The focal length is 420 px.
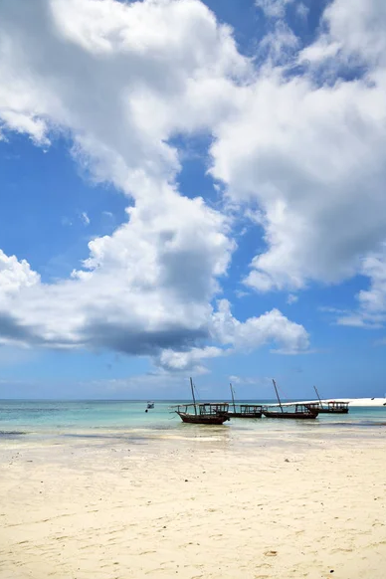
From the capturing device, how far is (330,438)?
34.4 m

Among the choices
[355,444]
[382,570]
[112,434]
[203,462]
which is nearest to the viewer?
[382,570]

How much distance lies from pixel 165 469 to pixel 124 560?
1088 centimetres

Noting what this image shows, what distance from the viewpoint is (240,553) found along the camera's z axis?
778 centimetres

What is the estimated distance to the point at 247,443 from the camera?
30686mm

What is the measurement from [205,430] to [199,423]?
12039 millimetres

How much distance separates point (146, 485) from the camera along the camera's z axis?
14.5 m

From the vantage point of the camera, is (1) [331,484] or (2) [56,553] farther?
(1) [331,484]

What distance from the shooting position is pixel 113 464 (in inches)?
788

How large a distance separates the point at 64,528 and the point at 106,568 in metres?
2.93

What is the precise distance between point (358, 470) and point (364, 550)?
1022cm

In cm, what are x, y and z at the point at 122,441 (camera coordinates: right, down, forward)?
(-553, 1208, 3269)

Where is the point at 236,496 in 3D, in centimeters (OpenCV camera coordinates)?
(128, 618, 1226)

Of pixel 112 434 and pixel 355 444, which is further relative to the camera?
pixel 112 434

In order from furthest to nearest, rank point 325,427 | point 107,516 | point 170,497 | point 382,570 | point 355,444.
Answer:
point 325,427 > point 355,444 > point 170,497 > point 107,516 > point 382,570

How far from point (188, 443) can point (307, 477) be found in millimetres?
16930

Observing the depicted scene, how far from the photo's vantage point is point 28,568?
24.2 ft

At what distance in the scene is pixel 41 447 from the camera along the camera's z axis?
27951 millimetres

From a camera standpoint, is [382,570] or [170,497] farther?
[170,497]

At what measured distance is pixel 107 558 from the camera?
7.72 metres

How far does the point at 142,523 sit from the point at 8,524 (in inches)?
131

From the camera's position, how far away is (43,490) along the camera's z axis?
1402cm

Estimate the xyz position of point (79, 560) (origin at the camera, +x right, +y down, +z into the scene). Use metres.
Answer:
(-2.11, 5.04, 7.66)
